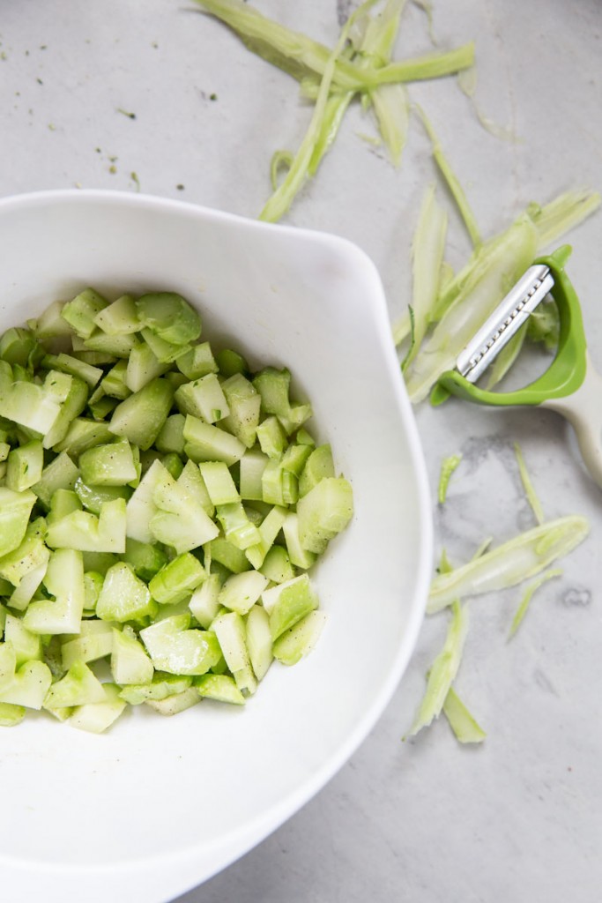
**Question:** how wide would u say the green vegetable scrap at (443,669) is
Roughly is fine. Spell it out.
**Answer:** One centimetre.

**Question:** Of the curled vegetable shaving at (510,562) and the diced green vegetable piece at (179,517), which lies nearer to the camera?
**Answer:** The diced green vegetable piece.

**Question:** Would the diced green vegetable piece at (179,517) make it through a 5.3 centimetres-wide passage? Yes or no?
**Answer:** Yes.

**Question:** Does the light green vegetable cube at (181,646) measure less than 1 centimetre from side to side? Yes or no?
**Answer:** No.

